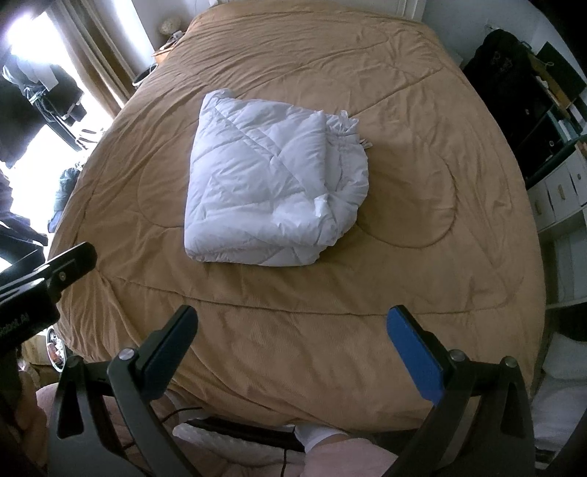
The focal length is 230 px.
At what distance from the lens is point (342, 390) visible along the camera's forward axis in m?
0.298

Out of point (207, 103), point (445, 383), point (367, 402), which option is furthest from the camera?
point (207, 103)

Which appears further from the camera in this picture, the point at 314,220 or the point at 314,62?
the point at 314,62

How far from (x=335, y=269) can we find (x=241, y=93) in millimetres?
527

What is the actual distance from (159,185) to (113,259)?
0.205m

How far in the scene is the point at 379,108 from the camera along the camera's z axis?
0.470 meters

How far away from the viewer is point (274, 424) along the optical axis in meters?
0.290

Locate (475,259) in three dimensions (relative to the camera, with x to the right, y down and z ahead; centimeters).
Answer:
(37.1, 3.1, 34.7)

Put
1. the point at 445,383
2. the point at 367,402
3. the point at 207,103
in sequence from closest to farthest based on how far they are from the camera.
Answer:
the point at 445,383
the point at 367,402
the point at 207,103

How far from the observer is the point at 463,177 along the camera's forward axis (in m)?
0.403

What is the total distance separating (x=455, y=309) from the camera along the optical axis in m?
0.324

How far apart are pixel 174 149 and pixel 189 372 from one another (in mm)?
501

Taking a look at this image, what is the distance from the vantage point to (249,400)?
0.985 ft

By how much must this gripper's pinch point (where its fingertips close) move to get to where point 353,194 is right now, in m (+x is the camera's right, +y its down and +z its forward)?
(0.088, -0.108, 0.183)

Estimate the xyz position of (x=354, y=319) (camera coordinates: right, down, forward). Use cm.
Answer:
(10.0, 11.9, 33.8)

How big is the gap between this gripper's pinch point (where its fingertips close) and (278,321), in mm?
231

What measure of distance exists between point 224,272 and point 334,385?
0.259m

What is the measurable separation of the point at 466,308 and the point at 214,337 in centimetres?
45.8

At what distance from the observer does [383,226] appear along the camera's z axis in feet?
1.250

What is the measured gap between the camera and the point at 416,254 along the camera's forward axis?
36.2 centimetres

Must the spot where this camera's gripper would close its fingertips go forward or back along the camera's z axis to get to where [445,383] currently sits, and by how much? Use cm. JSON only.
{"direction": "back", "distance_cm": 7.2}

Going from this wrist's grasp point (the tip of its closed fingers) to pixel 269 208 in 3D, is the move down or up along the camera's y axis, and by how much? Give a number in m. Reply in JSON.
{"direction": "up", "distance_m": 0.087}

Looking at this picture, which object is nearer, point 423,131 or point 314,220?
point 314,220

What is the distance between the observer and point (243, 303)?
0.354 metres

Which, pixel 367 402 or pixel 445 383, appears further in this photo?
pixel 367 402

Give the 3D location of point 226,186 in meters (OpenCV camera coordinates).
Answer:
(-0.097, -0.089, 0.328)

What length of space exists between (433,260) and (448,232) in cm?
7.4
